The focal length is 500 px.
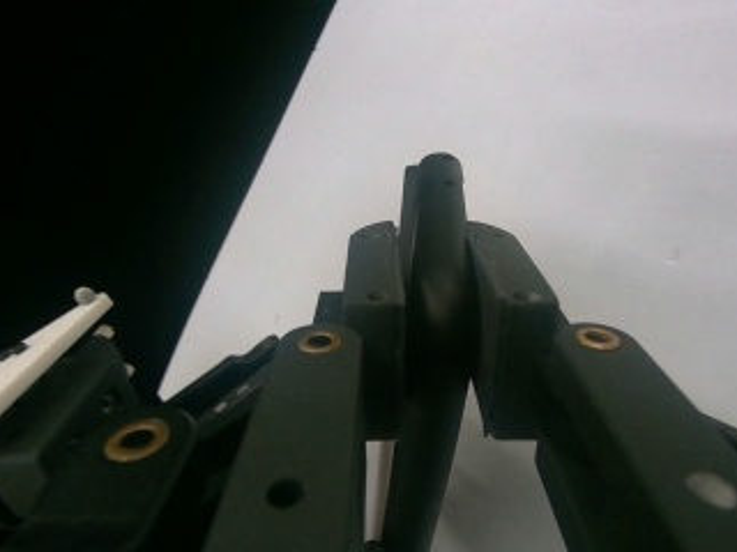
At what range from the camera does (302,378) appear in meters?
0.068

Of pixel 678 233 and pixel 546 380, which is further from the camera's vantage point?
pixel 678 233

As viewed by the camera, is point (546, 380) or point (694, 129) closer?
point (546, 380)

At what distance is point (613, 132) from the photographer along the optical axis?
224 mm

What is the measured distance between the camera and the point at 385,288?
0.083 m

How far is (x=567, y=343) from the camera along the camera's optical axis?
0.235 ft

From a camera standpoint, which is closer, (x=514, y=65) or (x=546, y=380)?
(x=546, y=380)

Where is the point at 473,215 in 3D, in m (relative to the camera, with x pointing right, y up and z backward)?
(0.058, 0.034, -0.273)

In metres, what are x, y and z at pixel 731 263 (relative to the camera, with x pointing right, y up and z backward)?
(0.129, 0.005, -0.171)

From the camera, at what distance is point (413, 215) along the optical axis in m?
0.114

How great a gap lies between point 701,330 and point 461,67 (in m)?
0.222

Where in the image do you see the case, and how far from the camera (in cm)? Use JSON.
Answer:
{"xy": [434, 196], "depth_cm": 11.8}

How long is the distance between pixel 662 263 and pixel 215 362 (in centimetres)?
35.6

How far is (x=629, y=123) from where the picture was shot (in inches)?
8.64

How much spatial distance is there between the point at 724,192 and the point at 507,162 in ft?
0.353

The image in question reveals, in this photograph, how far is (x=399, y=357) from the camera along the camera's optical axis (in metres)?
0.081

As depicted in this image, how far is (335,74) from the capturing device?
17.63 inches

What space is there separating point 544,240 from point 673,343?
0.075 metres
